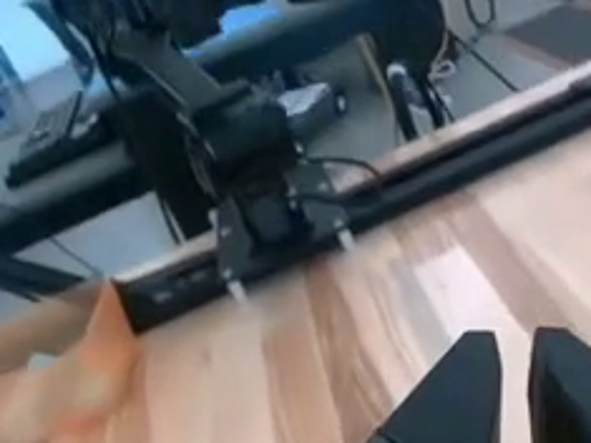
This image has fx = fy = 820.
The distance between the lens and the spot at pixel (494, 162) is 75.5 centimetres.
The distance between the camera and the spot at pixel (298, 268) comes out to 75.5 centimetres.
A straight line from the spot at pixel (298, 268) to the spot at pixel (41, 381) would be 23.4 centimetres long.
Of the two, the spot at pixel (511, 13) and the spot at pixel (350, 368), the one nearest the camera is the spot at pixel (350, 368).
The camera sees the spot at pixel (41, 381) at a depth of 64.0 centimetres.
